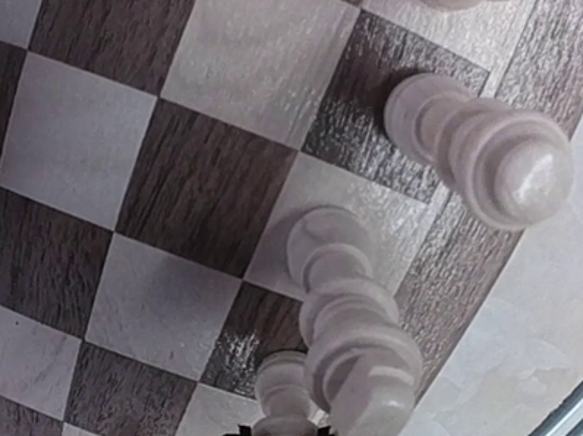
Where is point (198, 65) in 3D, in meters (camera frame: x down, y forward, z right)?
(-0.029, 0.095, -0.018)

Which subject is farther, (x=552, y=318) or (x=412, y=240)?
(x=552, y=318)

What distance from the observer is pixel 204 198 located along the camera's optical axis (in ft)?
0.343

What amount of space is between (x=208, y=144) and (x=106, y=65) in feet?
0.085

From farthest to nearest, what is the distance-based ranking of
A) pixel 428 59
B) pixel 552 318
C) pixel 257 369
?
pixel 552 318
pixel 257 369
pixel 428 59

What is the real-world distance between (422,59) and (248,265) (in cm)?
5.6

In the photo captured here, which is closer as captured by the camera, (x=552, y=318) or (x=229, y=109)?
(x=229, y=109)

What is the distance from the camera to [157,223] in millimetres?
106

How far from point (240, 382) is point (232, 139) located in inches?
2.33

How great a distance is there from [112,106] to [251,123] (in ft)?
0.092

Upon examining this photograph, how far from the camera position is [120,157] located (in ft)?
0.330

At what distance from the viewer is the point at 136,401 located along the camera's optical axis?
4.82 inches

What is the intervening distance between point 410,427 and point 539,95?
0.375 ft

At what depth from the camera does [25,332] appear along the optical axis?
0.376 ft

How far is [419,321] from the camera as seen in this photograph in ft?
0.385

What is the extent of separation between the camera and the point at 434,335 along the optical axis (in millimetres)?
119

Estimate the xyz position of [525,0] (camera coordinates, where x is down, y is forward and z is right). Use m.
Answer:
(-0.044, 0.093, 0.048)

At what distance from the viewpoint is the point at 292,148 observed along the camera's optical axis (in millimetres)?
102

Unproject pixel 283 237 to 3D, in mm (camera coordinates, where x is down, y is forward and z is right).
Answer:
(4, 108, -2)

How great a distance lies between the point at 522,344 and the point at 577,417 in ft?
0.164

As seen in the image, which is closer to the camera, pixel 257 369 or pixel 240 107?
pixel 240 107

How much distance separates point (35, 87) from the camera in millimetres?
94

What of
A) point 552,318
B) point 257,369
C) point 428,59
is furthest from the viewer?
point 552,318
